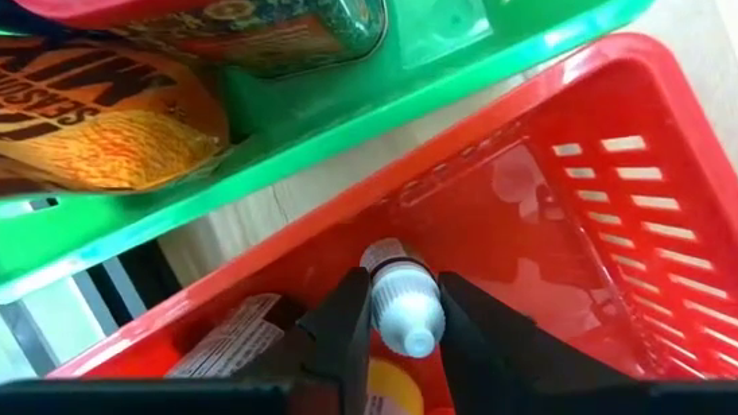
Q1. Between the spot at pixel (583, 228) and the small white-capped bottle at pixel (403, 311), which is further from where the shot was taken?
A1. The spot at pixel (583, 228).

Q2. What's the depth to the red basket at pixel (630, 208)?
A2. 4.0 inches.

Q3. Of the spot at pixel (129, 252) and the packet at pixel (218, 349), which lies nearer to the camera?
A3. The packet at pixel (218, 349).

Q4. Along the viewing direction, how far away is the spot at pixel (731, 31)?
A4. 4.7 inches.

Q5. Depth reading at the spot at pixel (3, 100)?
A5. 3.0 inches.

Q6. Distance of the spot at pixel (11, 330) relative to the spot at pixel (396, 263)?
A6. 6.3 inches.

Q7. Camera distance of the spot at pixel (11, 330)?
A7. 6.5 inches.

